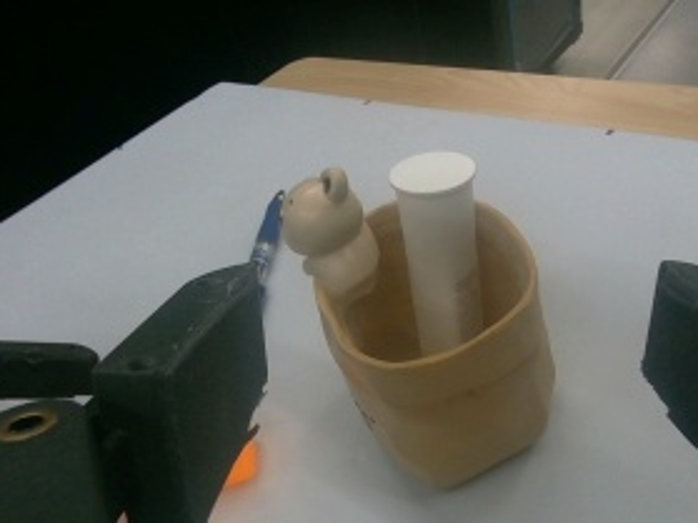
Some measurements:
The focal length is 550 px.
If pixel rows were numbered from the bottom of the photo upward, which of the small bear-shaped charm at (326, 233) or the tan pen cup at (451, 406) would sit on a higher-numbered row? the small bear-shaped charm
If you convert top-origin pixel y to y-up coordinates using y' = height - y, which has the larger y', the tan pen cup at (451, 406) or the small bear-shaped charm at (326, 233)? the small bear-shaped charm
If I stand where the camera is, which way do I move my hand to go from the small bear-shaped charm at (326, 233) to the white tube at (431, 181), right or left? right
A cursor meant for the small bear-shaped charm at (326, 233) was placed on the tan pen cup at (451, 406) by mistake. Which direction, as seen in this photo, corrects it: right or left? left
